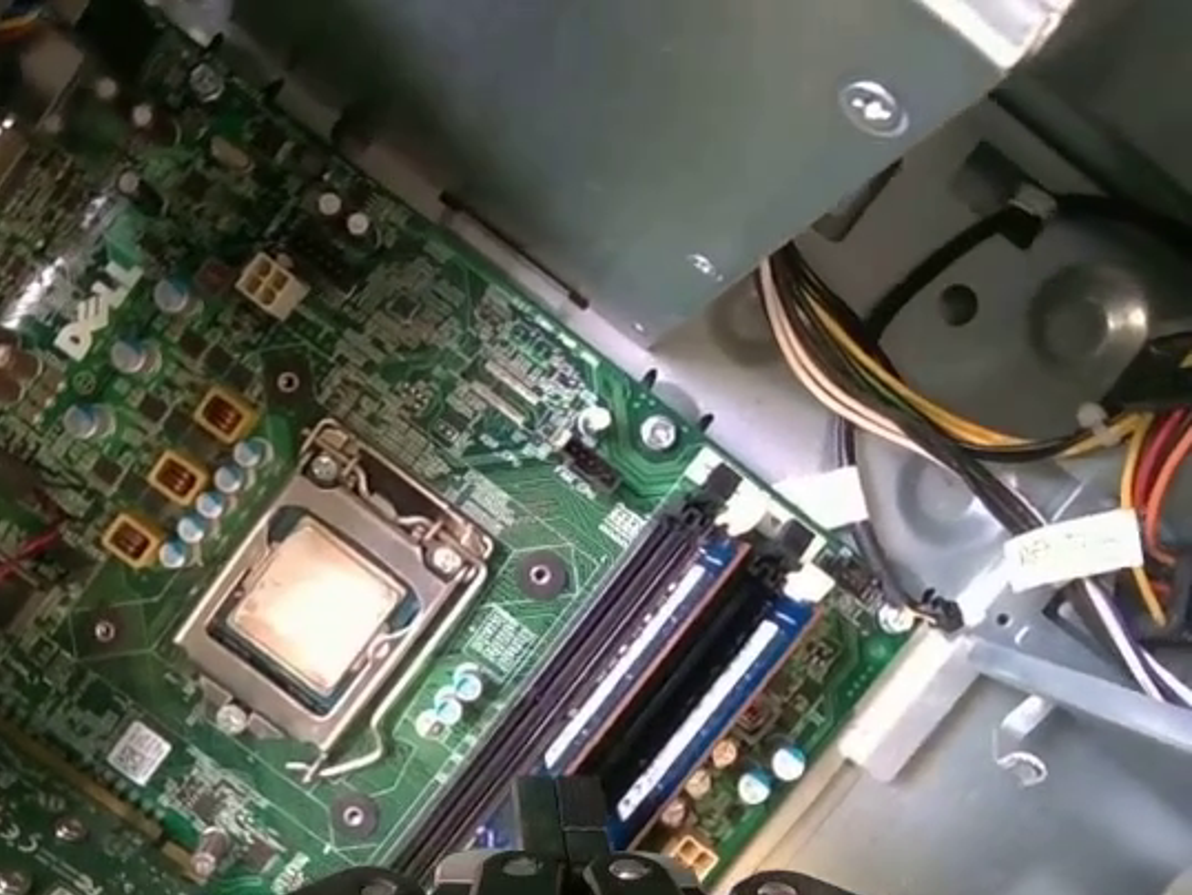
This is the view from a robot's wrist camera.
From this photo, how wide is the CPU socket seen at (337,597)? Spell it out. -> Two inches
